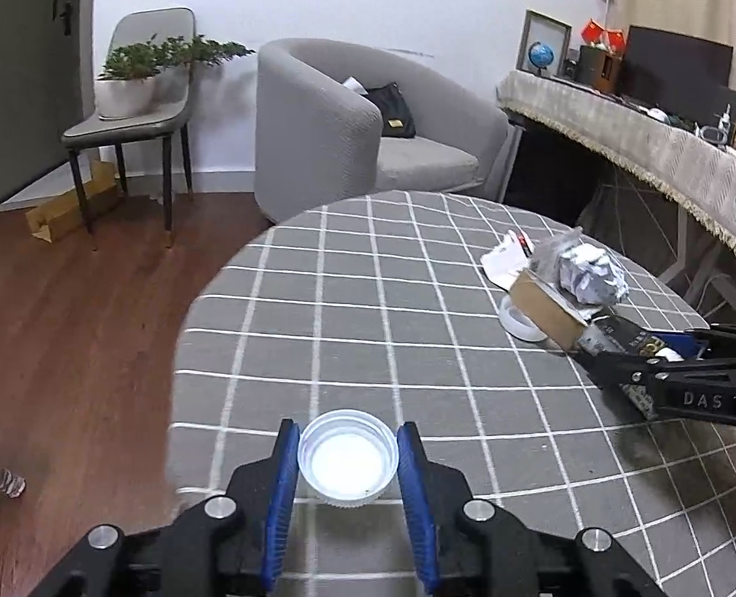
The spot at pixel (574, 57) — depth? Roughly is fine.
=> About 1.40 metres.
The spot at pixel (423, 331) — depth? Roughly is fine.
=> About 0.24 metres.
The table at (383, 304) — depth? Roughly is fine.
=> About 0.26 metres.
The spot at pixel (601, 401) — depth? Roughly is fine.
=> About 0.21 metres.
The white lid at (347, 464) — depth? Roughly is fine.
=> About 0.12 metres.
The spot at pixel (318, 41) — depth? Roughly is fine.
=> About 1.20 metres.
